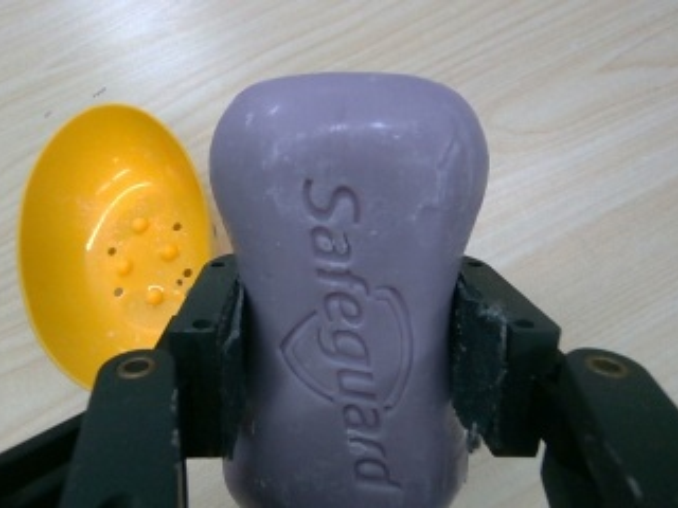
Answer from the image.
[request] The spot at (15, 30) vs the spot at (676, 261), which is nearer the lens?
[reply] The spot at (676, 261) is closer to the camera.
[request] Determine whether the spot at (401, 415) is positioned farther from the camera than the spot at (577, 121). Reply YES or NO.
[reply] NO
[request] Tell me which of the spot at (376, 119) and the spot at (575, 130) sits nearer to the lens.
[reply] The spot at (376, 119) is closer to the camera.
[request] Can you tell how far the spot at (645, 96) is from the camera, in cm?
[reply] It's 25.3 centimetres away.
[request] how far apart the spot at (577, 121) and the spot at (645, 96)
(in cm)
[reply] 4.0 centimetres or so.
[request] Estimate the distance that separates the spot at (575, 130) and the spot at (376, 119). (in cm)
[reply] approx 21.4 centimetres
